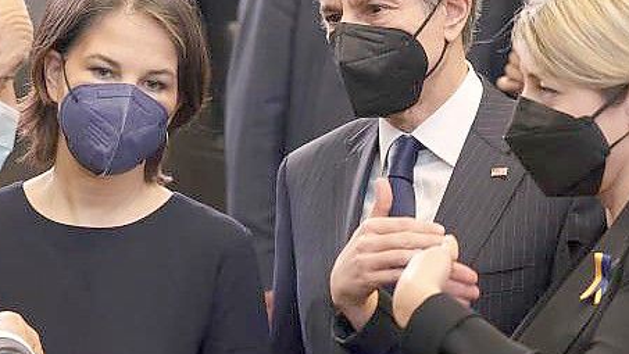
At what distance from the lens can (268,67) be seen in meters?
4.60

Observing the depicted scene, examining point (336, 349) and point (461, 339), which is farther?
point (336, 349)

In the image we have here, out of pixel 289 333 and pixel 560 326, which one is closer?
pixel 560 326

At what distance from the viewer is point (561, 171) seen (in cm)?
300

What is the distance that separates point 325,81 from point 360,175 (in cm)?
115

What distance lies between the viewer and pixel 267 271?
180 inches

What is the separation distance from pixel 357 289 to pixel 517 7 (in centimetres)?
189

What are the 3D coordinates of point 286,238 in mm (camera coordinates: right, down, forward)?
(-56, 122, 3512)

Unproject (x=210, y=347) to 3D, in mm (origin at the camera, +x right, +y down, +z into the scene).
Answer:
(-191, 313, 3208)

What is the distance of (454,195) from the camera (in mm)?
3278

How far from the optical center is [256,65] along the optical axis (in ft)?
15.1

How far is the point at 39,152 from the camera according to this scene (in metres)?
3.37

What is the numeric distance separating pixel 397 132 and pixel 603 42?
59cm

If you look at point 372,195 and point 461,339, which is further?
point 372,195

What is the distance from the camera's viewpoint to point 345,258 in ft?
10.0

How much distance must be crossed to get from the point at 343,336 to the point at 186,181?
2.86m

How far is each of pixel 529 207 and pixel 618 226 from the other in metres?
0.32

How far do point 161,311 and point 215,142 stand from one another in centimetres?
293

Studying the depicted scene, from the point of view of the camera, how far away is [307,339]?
3.38 metres

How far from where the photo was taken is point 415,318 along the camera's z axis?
2.82m

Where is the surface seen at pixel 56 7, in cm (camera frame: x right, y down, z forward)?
(-49, -32, 332)
